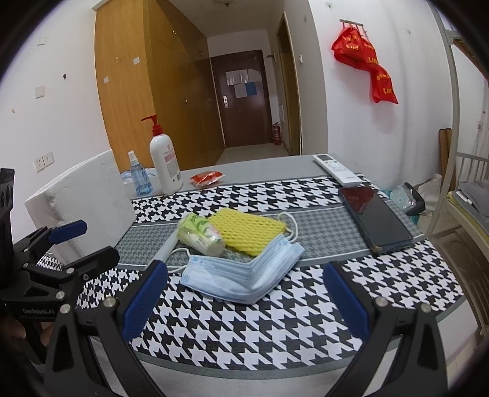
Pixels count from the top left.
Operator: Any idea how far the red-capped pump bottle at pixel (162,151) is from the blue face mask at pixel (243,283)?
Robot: 34.9 centimeters
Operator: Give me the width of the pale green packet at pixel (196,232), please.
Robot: 4.1 centimeters
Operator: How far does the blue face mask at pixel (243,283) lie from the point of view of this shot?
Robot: 16.6 centimeters
